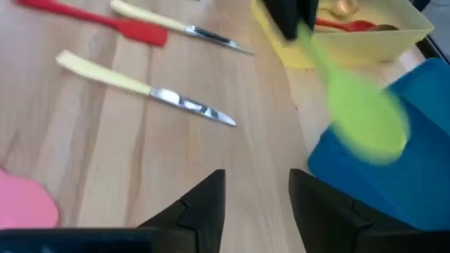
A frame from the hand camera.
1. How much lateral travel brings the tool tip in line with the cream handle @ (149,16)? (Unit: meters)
Left 0.13 meters.
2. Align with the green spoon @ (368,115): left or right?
Right.
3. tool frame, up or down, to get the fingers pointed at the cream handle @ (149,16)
Up.
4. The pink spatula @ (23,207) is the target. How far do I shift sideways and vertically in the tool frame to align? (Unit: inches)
Left 7 inches, down 3 inches.
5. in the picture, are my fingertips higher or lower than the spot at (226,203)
Higher.
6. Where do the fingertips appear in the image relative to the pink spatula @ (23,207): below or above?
Above.
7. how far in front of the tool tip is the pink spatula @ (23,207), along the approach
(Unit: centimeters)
7 centimeters.
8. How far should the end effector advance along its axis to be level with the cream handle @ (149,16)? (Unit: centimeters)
29 centimeters.
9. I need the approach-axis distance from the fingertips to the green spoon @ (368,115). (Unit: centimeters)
6 centimeters.
